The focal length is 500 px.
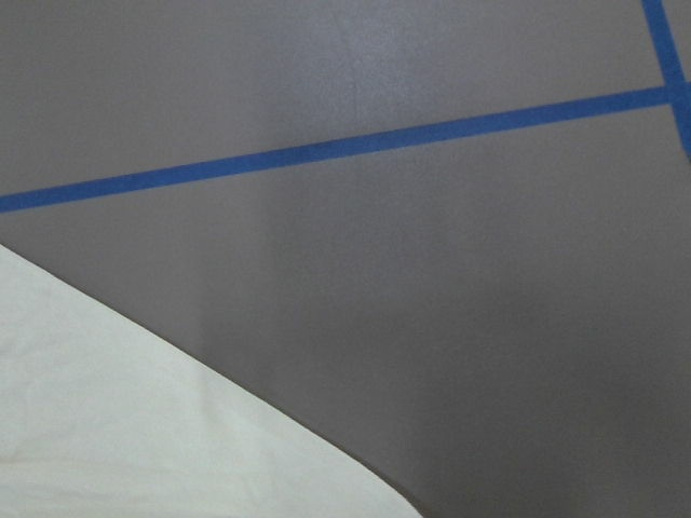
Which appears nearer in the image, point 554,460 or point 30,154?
point 554,460

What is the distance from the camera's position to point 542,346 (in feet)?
0.74

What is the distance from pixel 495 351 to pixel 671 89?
0.494ft

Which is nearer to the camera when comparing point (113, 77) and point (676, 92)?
point (676, 92)

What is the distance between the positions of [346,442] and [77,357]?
0.448 ft

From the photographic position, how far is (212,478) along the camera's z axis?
0.737 ft

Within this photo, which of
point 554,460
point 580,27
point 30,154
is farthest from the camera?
point 30,154

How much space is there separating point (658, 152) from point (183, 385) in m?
0.25

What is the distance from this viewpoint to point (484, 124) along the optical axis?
0.24 m

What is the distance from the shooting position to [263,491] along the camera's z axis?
0.22 m

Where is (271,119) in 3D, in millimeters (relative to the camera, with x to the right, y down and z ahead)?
(-38, -71, 255)

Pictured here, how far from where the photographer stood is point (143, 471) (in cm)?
22.8

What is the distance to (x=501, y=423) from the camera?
0.727ft

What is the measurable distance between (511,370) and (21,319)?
9.41 inches

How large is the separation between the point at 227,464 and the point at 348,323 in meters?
0.08

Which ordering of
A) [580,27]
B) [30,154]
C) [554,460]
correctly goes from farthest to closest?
1. [30,154]
2. [580,27]
3. [554,460]

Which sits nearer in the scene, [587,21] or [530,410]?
[530,410]

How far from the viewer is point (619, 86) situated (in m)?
0.24

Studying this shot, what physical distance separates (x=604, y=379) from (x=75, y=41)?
1.056 ft

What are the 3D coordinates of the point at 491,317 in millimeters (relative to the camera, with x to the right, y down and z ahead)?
(67, 28, 229)

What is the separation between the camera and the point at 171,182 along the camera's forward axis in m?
0.26

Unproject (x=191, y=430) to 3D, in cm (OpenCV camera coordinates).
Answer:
(-7.1, 8.0, 22.9)

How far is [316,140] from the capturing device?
0.822 feet
